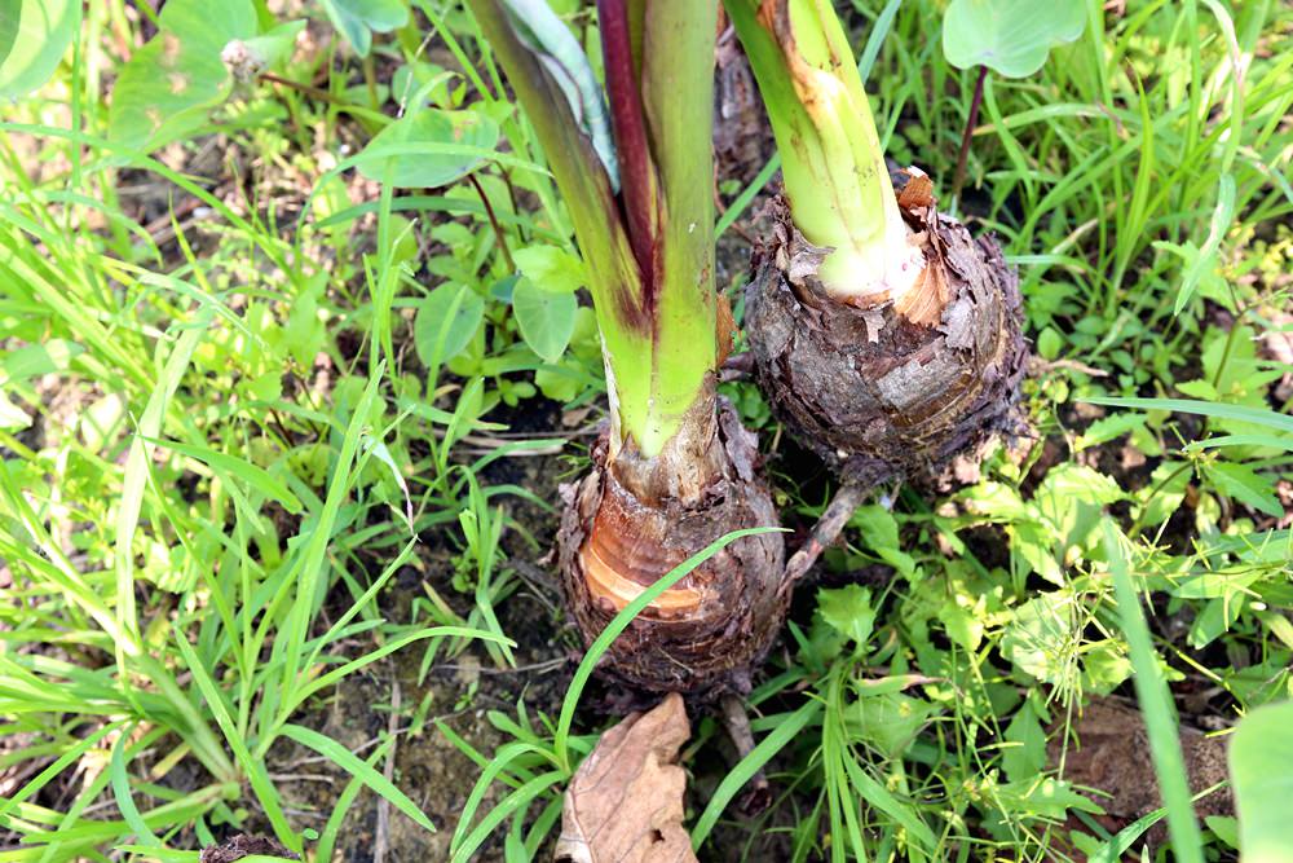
Check whether the distance from the camera to the fallen leaf located at (x=1133, y=765) is below 740 millimetres. Reply YES or NO.
YES.
If I'm looking through this camera, how far away is the spot at (x=69, y=630)? Answer in a sentence.
The estimated depth of the spot at (x=69, y=630) from the camera is 570 millimetres.
How much farther than the spot at (x=779, y=62) is the spot at (x=454, y=577) from the camera? Answer in a sentence.
The difference in camera distance, the spot at (x=454, y=577) minus the spot at (x=779, y=62), is 141 millimetres.
How much distance lies between the brown taro corm located at (x=890, y=349) and the fallen leaf located at (x=1133, y=765), point to point? Answer in a sentence.
The brown taro corm located at (x=890, y=349) and the fallen leaf located at (x=1133, y=765) sit about 181 millimetres from each other.
How far away does the brown taro corm located at (x=890, y=349) sit from the point where this was shot? Answer in a sentence.
The image puts the brown taro corm located at (x=890, y=349) at a depth of 486 millimetres.
the depth at the spot at (x=883, y=528)? Answer in a sentence.
The spot at (x=883, y=528) has a depth from the camera of 539 millimetres.
What's the distance between the spot at (x=779, y=62) and the spot at (x=883, y=528)? Answer in a sentence.
Measured point to point, the spot at (x=779, y=62) and the spot at (x=883, y=528) are 195 millimetres apart.
